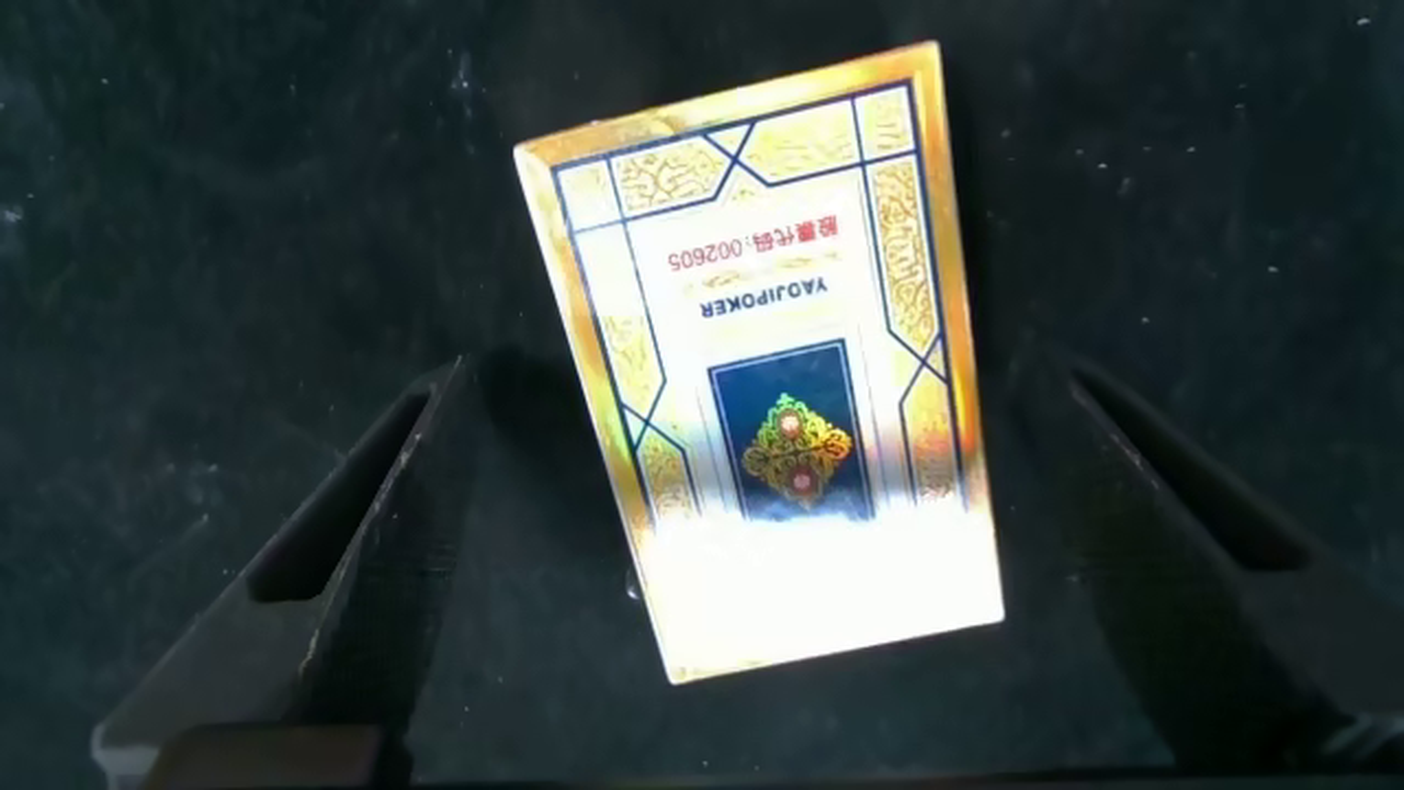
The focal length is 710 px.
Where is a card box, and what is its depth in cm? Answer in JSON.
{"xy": [764, 363], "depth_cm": 11.2}
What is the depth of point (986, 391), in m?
0.13
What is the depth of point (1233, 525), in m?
0.08
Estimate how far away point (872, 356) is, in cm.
11.2
